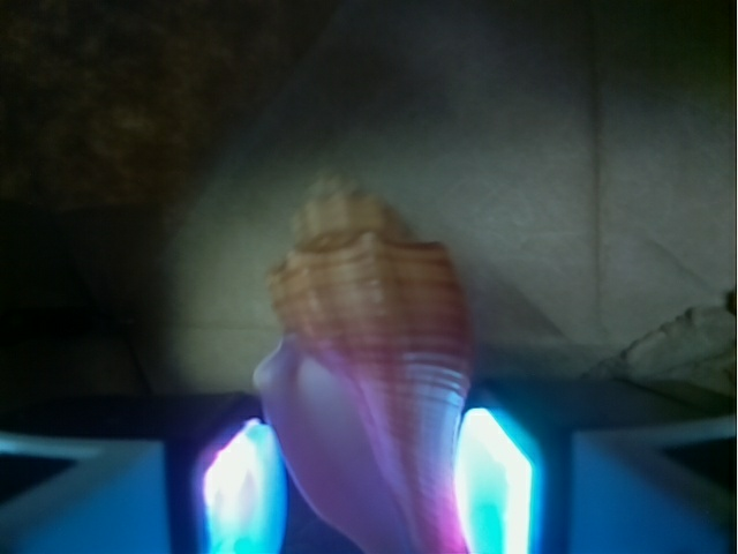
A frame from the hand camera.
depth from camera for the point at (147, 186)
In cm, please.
The depth is 7.9 cm.

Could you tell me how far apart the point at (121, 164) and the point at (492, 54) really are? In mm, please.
I'd say 74 mm.

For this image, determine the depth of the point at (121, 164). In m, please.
That's 0.077 m.

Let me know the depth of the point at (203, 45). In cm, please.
I'd estimate 7.0 cm.

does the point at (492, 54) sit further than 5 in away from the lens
No

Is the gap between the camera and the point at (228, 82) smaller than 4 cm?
No

